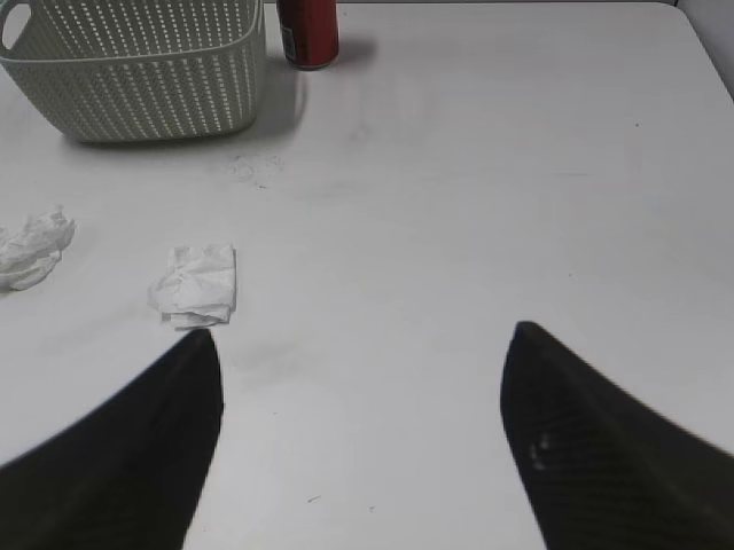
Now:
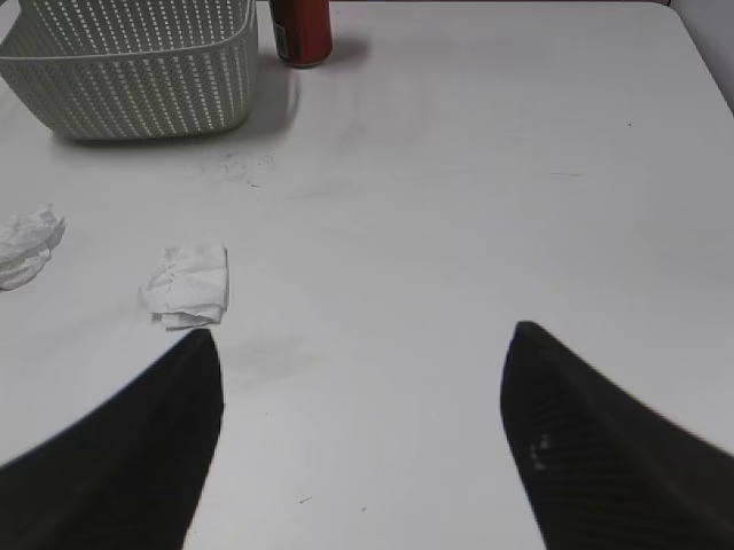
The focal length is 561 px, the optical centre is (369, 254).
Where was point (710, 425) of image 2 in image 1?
[719, 426]
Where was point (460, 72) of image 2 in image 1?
[467, 73]
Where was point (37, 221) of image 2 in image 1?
[48, 222]
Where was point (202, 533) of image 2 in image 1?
[211, 531]
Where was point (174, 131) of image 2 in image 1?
[183, 133]
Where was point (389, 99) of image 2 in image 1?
[396, 100]
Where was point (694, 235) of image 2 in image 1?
[702, 235]
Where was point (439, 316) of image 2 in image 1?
[447, 317]
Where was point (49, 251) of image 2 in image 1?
[59, 252]
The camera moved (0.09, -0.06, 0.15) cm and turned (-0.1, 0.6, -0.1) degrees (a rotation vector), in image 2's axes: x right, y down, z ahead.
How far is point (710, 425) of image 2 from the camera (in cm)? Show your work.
Match in image 1: (719, 426)
Lens distortion: small
Without the rotation = (719, 426) rotated by (0.1, -0.6, 0.1) degrees = (710, 424)
Parallax in y = 424 − 425 = -1 px, too small to triangulate
Estimated depth ≈ 31.3 cm
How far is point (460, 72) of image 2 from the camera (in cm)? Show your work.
Match in image 1: (467, 73)
Lens distortion: small
Without the rotation = (467, 73) rotated by (0.1, -0.6, 0.1) degrees = (461, 72)
Parallax in x = 461 − 460 = 1 px, too small to triangulate
Estimated depth ≈ 54.2 cm
